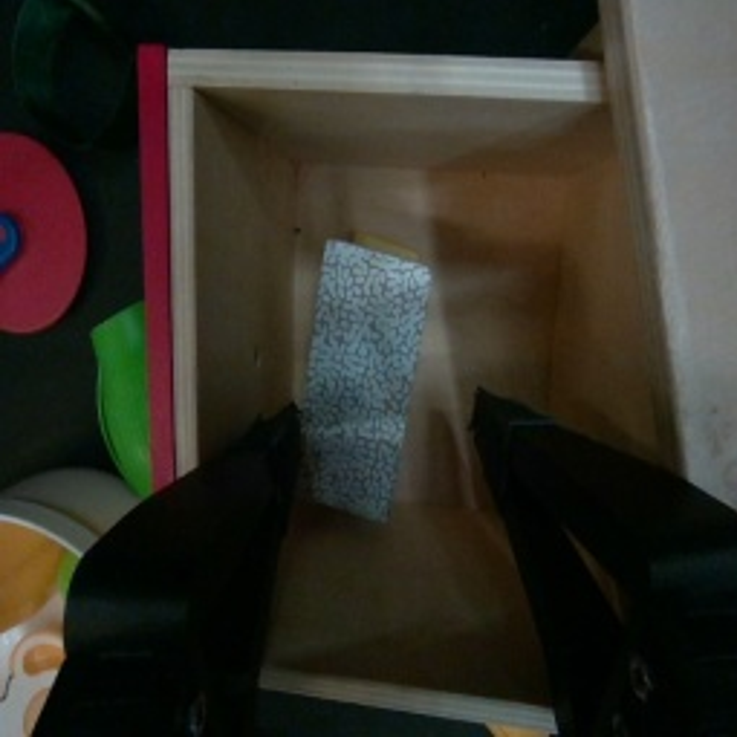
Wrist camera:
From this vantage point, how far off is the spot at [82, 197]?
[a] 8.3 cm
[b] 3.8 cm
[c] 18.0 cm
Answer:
c
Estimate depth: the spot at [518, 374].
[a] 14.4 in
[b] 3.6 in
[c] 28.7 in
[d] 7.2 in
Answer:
d
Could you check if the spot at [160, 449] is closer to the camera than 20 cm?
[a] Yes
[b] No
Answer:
a
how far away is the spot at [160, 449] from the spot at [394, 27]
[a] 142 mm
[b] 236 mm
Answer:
a
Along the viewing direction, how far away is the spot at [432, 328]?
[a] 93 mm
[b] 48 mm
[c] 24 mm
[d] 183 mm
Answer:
d
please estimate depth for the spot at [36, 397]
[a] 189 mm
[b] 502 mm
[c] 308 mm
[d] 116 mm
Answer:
a
